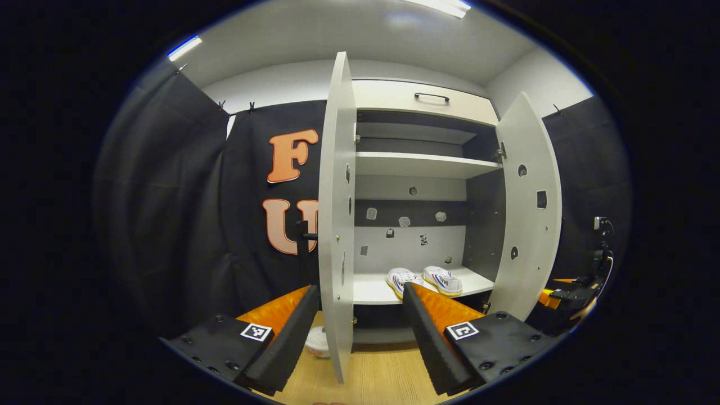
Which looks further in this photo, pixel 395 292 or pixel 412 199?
pixel 412 199

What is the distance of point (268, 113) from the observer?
0.88m

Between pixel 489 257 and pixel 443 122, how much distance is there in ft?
1.84

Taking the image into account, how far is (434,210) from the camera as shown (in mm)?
707

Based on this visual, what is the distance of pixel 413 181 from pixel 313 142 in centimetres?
55.4

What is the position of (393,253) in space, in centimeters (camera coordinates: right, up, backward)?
(14.5, -23.4, -71.4)

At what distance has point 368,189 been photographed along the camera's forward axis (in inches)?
28.44

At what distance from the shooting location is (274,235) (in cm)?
85.2

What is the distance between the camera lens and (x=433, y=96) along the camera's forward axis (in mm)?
445

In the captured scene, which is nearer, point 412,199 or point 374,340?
point 374,340

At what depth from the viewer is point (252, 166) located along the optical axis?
0.86 m

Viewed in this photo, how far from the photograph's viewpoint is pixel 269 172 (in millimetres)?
849

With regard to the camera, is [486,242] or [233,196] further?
[233,196]

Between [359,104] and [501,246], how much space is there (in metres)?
0.67

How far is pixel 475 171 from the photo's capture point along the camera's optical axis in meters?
0.56

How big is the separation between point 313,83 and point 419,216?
4.291 feet

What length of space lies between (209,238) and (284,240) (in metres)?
0.41

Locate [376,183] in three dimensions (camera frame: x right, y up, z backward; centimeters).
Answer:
(7.0, 9.8, -72.1)

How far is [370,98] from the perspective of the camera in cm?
45.5

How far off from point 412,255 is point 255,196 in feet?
2.76

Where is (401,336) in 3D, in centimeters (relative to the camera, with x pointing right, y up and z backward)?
(16.0, -55.5, -48.0)
